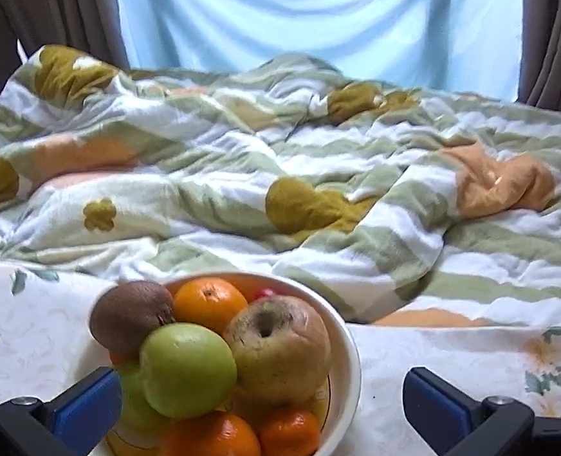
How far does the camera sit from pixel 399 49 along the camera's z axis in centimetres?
136.7

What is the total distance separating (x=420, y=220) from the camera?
694mm

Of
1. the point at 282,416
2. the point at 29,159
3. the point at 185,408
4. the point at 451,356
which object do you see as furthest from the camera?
the point at 29,159

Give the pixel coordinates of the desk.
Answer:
(445,366)

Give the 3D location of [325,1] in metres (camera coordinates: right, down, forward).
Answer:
(0.141, -0.693, 1.350)

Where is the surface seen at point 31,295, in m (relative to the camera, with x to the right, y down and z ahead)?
(-0.241, 0.063, 0.418)

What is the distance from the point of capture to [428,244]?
2.237 feet

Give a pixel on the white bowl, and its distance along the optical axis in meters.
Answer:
[345,373], 0.292 meters

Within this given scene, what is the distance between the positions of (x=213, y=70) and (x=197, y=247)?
1.01m

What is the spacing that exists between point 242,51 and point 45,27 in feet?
2.25

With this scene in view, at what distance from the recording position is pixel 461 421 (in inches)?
3.84

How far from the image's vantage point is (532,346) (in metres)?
0.33

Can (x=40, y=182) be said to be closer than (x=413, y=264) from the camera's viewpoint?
No

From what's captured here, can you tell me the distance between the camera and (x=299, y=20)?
4.610 ft

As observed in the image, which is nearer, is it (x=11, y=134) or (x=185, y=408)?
(x=185, y=408)

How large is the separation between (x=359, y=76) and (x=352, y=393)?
1.32 meters

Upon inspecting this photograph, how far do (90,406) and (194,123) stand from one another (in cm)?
90.8

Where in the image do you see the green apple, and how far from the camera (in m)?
(189, 368), 0.239 m

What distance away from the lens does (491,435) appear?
0.246ft

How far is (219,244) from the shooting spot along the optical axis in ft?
2.47
